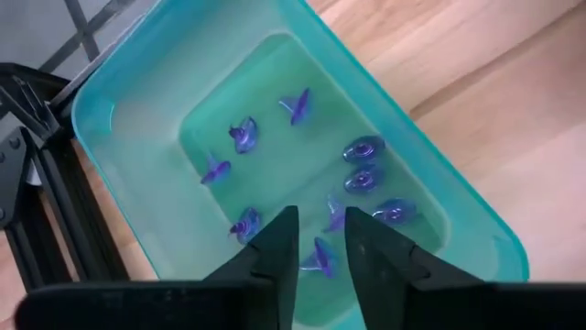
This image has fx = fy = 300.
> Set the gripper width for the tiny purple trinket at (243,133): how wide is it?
around 0.017 m
